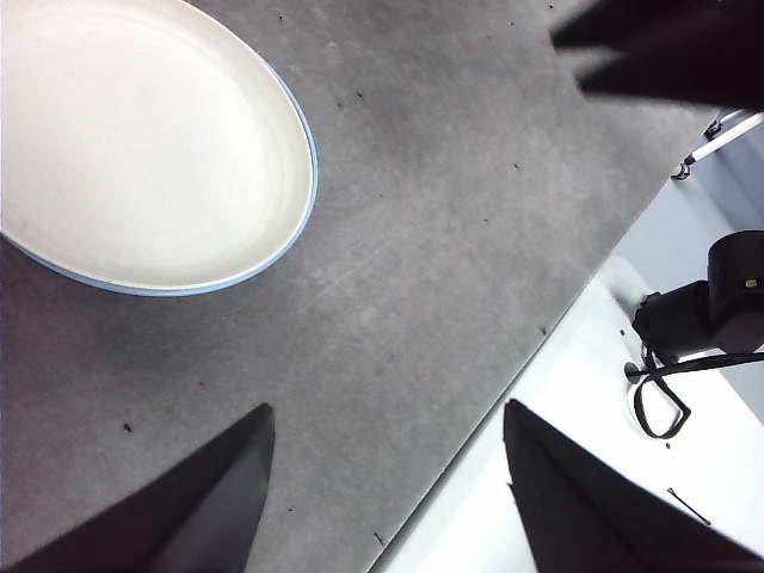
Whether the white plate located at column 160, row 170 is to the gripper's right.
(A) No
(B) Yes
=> (A) No
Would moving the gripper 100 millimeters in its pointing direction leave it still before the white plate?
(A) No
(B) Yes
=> (B) Yes
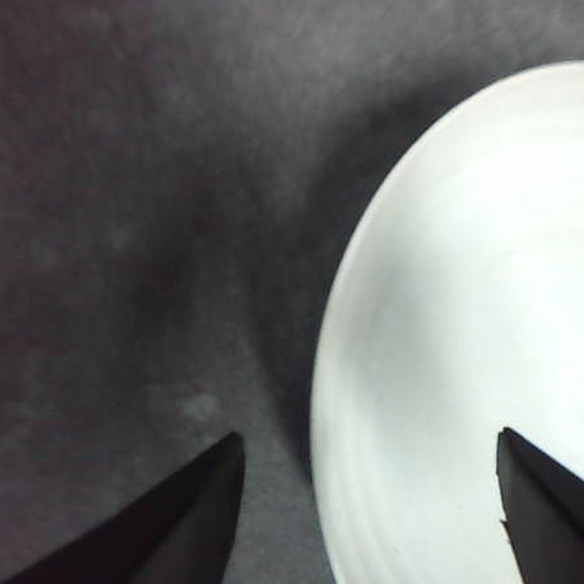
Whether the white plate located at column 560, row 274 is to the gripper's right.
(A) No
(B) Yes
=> (B) Yes
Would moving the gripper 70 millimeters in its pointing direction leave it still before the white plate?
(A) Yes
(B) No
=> (A) Yes
